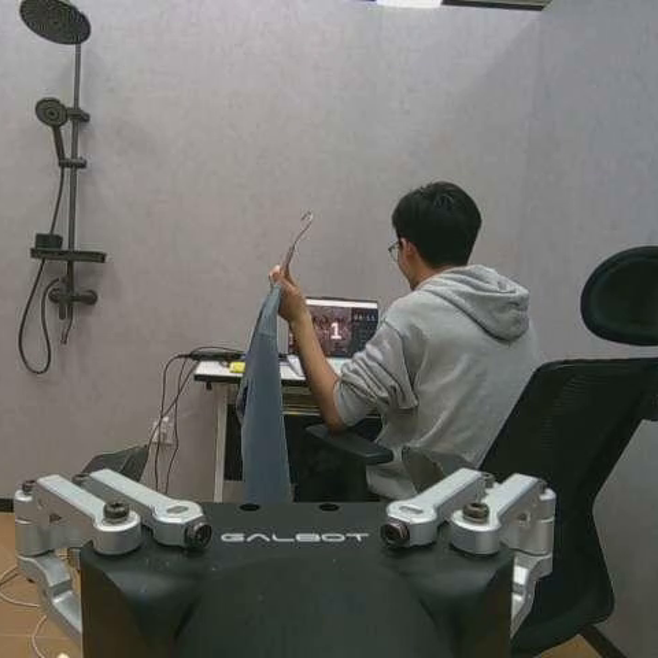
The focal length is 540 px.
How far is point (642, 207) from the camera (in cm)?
152.3
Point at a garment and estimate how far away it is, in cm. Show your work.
Location: (450, 359)
Edge pixels: (370, 485), (495, 273)
Apparent size = √((495 - 370)² + (485 - 273)²) = 246 px
True size ≈ 53.6 cm
Distance = focal length · true size / apparent size = 540 · 53.6 / 246 = 117.7 cm
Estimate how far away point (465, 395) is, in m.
1.09
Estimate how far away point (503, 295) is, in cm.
108.8
